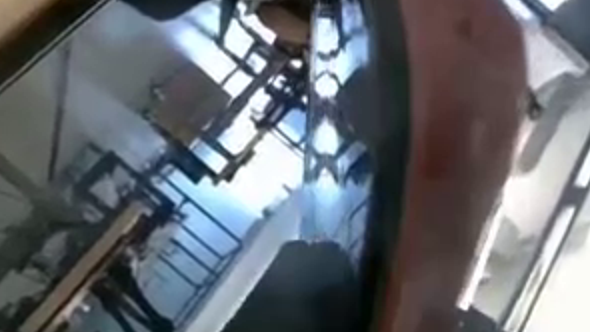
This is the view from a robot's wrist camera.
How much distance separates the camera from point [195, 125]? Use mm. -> 3742
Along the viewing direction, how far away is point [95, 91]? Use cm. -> 371.0
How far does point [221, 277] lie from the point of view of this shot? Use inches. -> 142.2
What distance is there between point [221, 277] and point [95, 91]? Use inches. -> 50.1
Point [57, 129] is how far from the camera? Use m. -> 3.596
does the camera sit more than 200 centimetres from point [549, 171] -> Yes.
